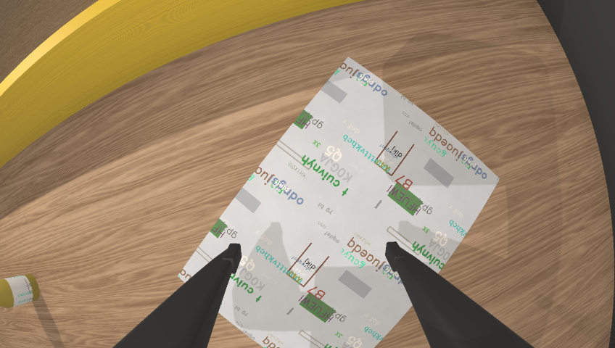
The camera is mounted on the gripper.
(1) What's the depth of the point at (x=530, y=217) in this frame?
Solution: 25.6 cm
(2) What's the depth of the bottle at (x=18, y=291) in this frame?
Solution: 24.5 cm
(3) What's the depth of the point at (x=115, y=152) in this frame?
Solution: 29.2 cm
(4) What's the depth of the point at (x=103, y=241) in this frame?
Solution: 28.5 cm
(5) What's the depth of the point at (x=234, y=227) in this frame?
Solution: 27.6 cm
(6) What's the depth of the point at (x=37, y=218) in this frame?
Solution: 29.6 cm
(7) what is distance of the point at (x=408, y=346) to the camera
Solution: 25.4 cm
